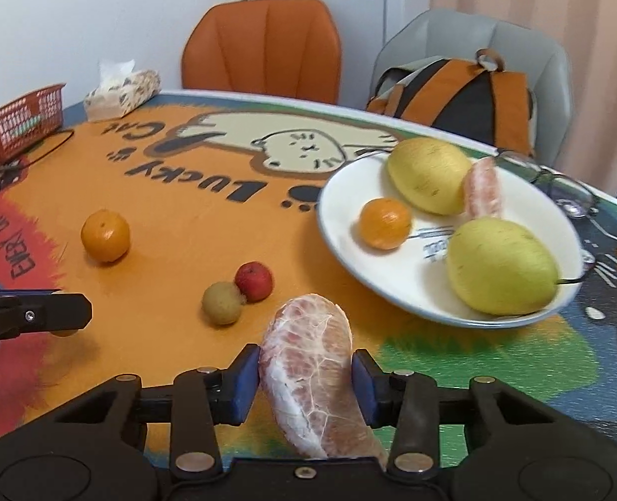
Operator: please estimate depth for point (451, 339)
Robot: Approximately 0.222 m.
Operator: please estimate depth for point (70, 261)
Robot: Approximately 0.286 m.
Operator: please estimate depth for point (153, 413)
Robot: Approximately 0.083 m.
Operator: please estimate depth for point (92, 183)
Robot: Approximately 0.391 m.
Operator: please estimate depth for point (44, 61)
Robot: Approximately 0.615 m.
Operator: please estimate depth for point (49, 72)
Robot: Approximately 0.638 m.
